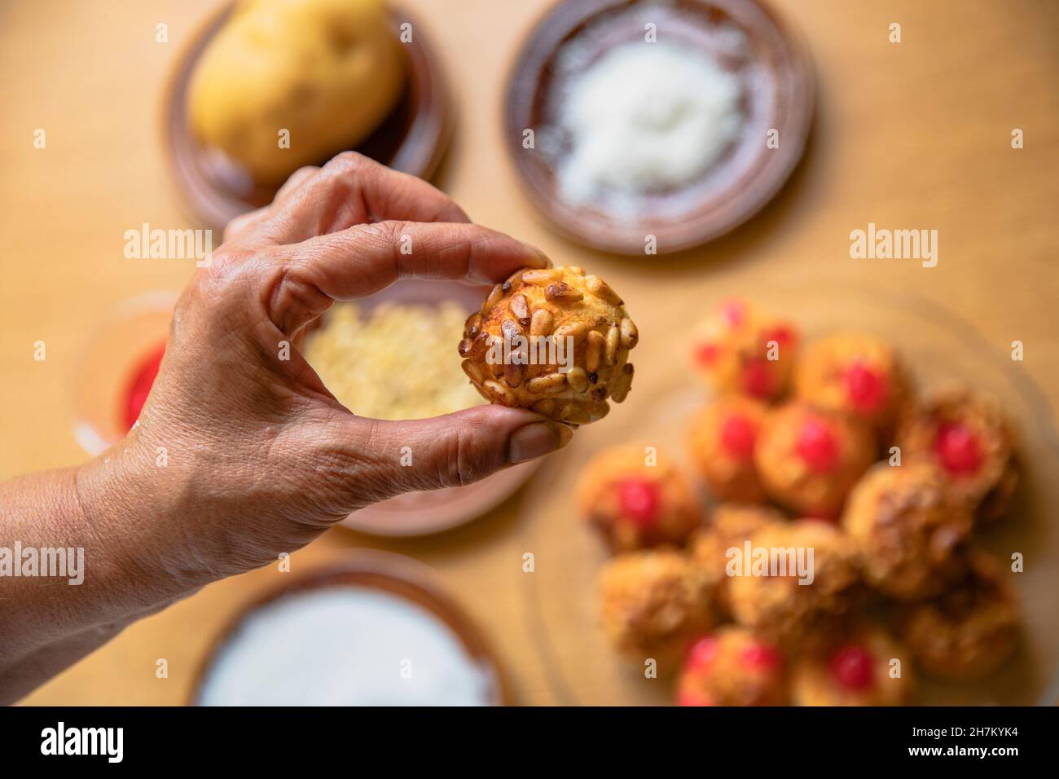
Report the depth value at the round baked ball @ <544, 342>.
Depth: 36.2 cm.
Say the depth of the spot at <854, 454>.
I'd say 46.5 cm.
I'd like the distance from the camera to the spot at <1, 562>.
Depth: 37.3 cm.
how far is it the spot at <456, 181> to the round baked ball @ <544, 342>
Around 18.9 cm, point to point.
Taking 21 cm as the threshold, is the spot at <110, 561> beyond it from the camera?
Yep.
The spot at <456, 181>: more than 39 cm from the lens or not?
Yep.
